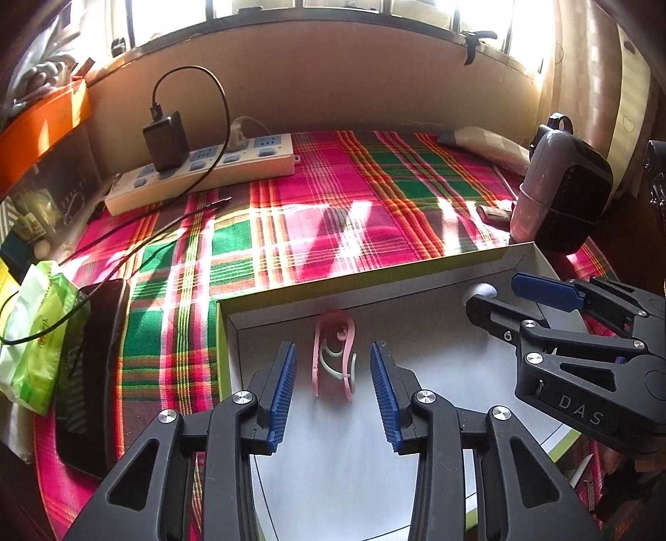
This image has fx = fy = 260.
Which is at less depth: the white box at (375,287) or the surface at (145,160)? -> white box at (375,287)
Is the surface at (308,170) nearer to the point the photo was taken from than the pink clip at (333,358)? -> No
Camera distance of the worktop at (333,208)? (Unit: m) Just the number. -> 0.233
